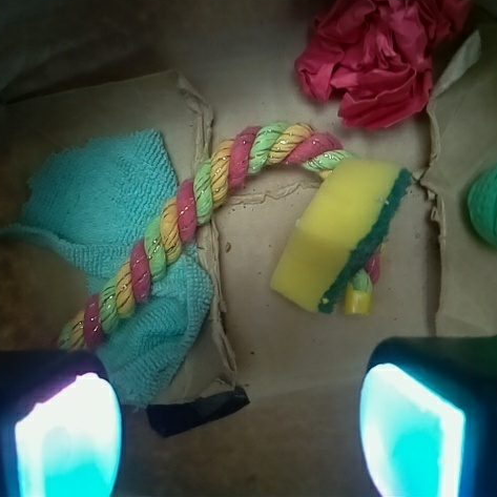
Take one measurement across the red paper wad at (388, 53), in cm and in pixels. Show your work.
Real size ≈ 5.0 cm
Endpoints: (316, 19), (432, 74)
Size in the image = √((432 − 316)² + (74 − 19)²) = 128 px
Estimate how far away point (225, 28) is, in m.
0.149
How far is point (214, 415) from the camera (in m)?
0.166
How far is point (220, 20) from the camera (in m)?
0.146
